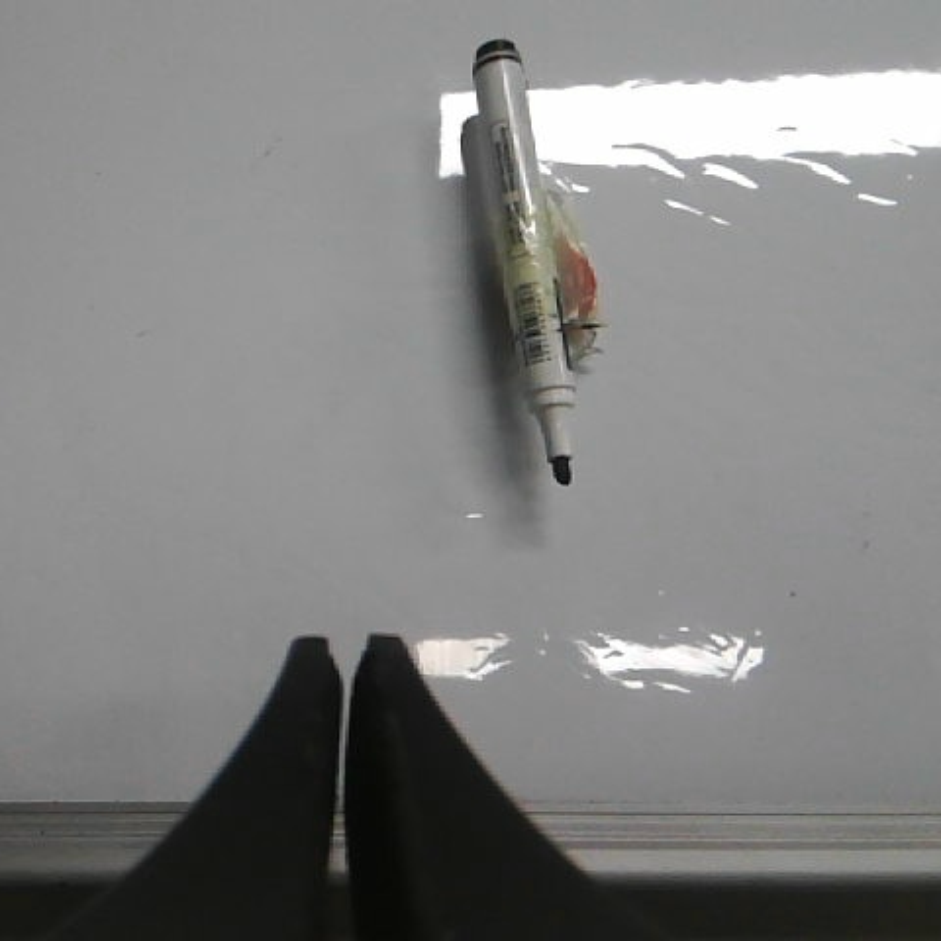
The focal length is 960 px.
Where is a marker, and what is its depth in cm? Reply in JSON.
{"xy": [498, 146], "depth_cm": 28.8}
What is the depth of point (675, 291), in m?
0.295
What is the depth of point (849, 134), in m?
0.309
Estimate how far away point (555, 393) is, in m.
0.265
